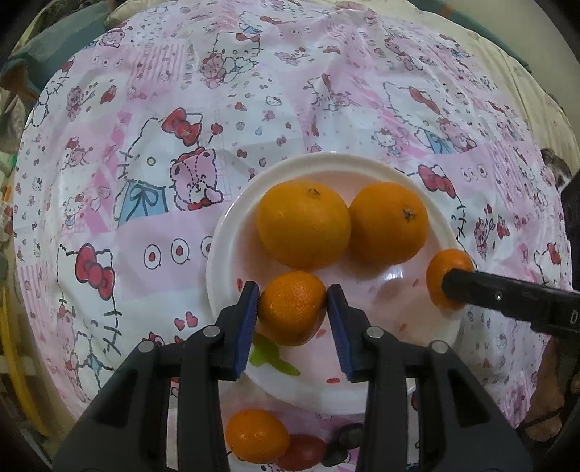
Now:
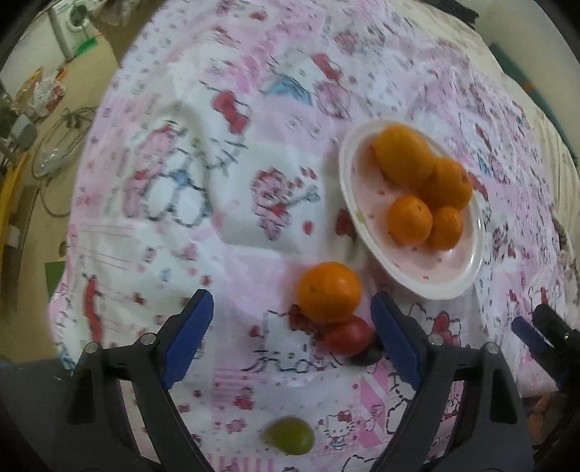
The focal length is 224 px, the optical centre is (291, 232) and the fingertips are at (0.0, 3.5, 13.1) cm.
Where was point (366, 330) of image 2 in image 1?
[318, 447]
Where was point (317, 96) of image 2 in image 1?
[173, 187]
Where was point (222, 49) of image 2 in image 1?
[74, 176]
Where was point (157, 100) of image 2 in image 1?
[47, 269]
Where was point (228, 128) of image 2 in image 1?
[99, 296]
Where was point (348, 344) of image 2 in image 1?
[301, 463]
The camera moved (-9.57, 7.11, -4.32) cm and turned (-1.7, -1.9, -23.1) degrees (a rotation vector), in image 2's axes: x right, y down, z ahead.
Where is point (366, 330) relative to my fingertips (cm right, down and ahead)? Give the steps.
Match in image 1: (318, 447)
Lens distortion: too large to triangulate
Estimated depth ≈ 14.8 cm
Right of the camera ≈ 5.6 cm
Down from the camera ≈ 7.2 cm
Offset = (right, down, depth) − fingertips = (5.6, 7.2, 14.8) − (0.0, 3.5, 13.1) = (5.6, 3.7, 1.7) cm
Between the fingers? no
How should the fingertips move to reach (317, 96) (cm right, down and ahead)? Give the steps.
Match in image 1: (173, 187)
Lens distortion: too large to triangulate
Estimated depth ≈ 20.6 cm
Right of the camera ≈ 2.8 cm
Down from the camera ≈ -14.6 cm
Offset = (right, down, depth) − fingertips = (2.8, -14.6, 20.6) − (0.0, 3.5, 13.1) = (2.8, -18.1, 7.5) cm
Between the fingers? no
